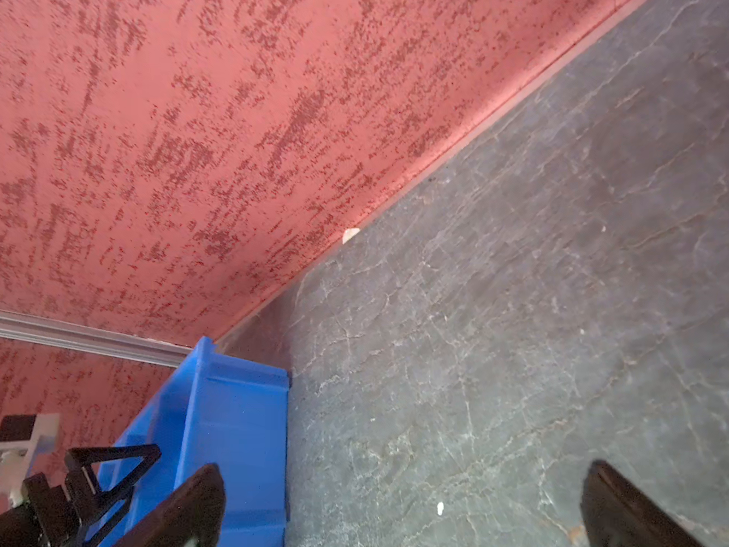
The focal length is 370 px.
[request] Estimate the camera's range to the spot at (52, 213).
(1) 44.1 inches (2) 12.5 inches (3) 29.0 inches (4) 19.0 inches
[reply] 4
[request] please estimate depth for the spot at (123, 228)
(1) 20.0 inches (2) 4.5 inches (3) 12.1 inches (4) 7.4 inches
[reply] 1
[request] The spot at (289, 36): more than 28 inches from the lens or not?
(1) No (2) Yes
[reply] 1
